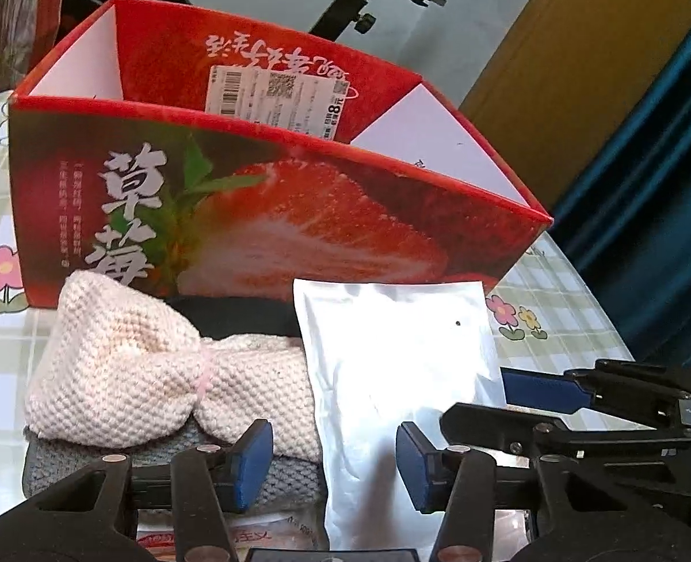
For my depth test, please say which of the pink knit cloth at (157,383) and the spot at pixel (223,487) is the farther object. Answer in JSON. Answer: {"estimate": "pink knit cloth at (157,383)"}
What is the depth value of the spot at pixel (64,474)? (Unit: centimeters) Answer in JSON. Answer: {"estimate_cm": 13.3}
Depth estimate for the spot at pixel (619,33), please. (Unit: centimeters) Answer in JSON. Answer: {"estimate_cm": 57.9}
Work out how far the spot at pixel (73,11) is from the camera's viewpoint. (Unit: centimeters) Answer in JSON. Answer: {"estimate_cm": 70.0}
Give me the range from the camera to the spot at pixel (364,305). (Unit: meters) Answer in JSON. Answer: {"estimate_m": 0.202}
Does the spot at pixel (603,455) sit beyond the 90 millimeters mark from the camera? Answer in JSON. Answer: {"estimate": true}
